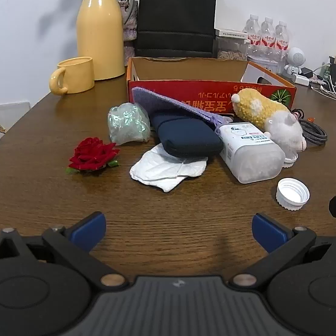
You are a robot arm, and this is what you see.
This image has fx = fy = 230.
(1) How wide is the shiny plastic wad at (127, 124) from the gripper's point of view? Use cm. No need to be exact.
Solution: Somewhere near 6 cm.
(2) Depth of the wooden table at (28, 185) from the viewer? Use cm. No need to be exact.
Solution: 24 cm.
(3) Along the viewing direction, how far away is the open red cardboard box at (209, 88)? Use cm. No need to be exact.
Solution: That's 37 cm.
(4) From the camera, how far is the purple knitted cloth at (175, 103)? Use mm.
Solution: I'd estimate 294 mm.
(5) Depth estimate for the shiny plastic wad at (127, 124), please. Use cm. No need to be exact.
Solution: About 29 cm from the camera.
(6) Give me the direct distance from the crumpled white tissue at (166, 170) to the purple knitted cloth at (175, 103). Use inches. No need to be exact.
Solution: Approximately 4 in.
